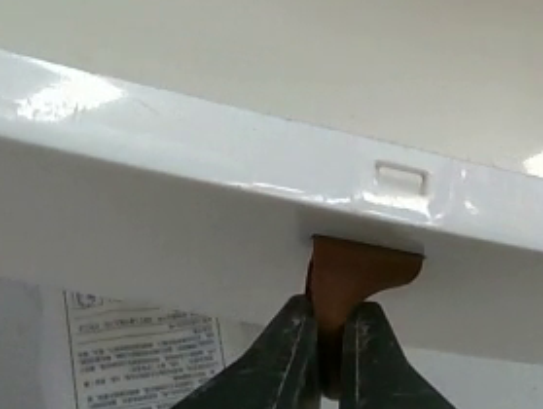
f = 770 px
Could you estimate how far the spot at (178, 304) is from the camera? Use inches. Number only. -> 7.0
Of the spot at (287, 269) and the spot at (530, 351), which one is farther from the camera? -> spot at (530, 351)
From where the camera stands, is the spot at (481, 367) or the spot at (259, 396) closer? -> spot at (259, 396)
In terms of depth, which comes first from the camera: the spot at (72, 51) or the spot at (108, 314)? -> spot at (72, 51)
If you measured straight from the spot at (108, 314) to the spot at (530, 351) with a ruler, what would you get? Use inches. Number only. -> 6.2
I need the actual distance from the spot at (287, 269) to the spot at (178, 304), not the on-screen one. Use inches. Number only. -> 1.6
